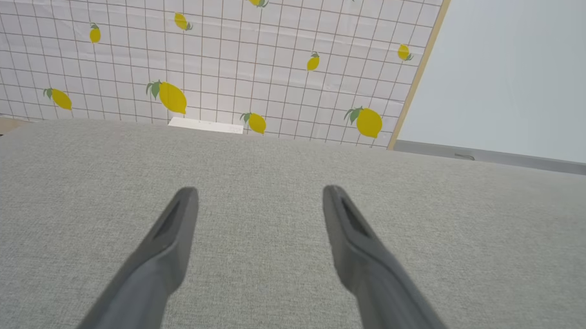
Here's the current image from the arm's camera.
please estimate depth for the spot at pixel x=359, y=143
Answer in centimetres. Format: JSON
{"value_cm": 100.9}
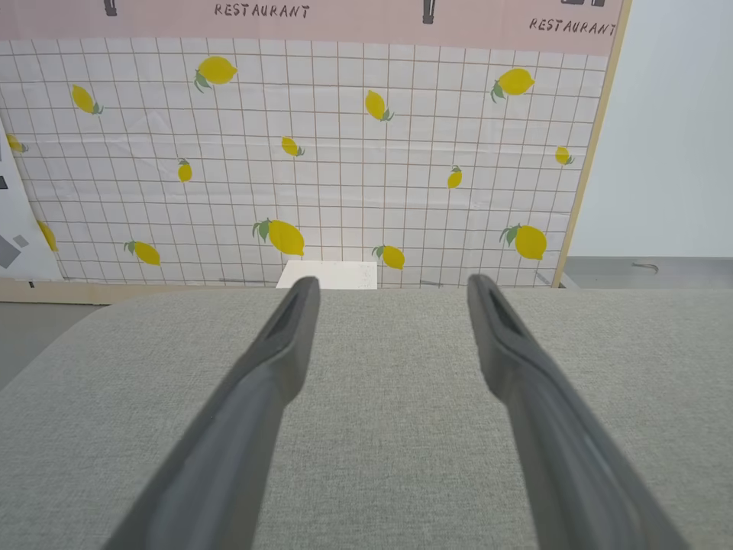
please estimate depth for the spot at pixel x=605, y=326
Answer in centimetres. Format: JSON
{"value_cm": 33.5}
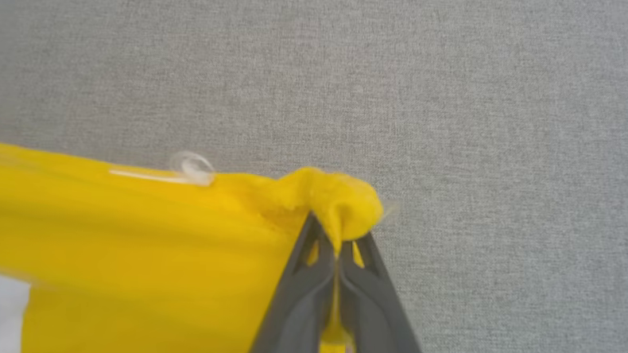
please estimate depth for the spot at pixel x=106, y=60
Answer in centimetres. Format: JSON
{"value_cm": 22.1}
